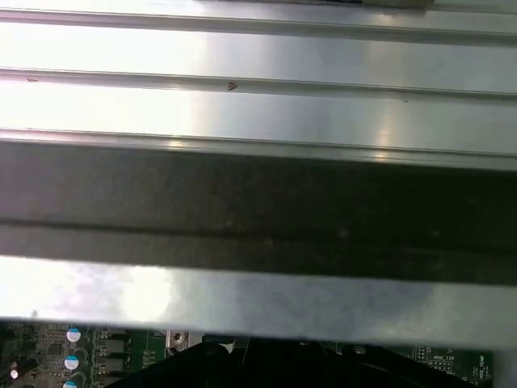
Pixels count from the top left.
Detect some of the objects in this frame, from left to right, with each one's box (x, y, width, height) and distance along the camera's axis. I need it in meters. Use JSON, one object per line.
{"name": "silver metal panel", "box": [0, 23, 517, 70], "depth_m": 0.210}
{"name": "silver metal panel", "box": [0, 82, 517, 72], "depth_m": 0.209}
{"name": "green circuit board", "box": [0, 323, 166, 65], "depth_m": 0.180}
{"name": "green circuit board", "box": [324, 343, 170, 45], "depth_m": 0.179}

